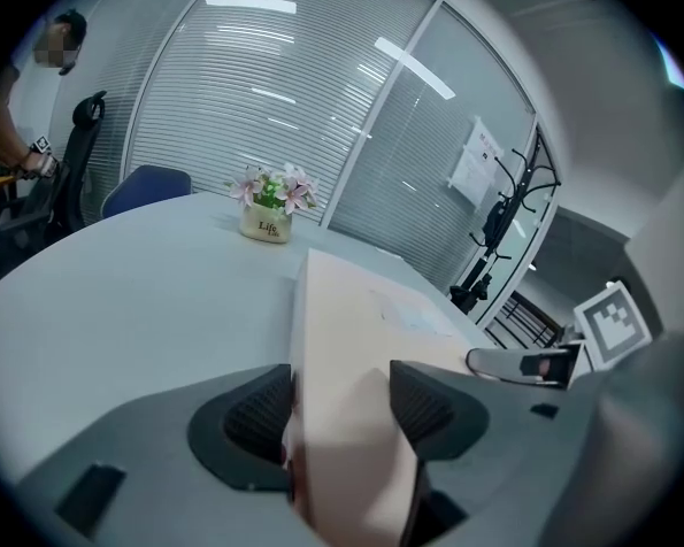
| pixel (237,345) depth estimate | 14 cm |
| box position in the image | (337,362) |
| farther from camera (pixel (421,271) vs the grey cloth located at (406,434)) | no grey cloth in this image |
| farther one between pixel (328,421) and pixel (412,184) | pixel (412,184) |
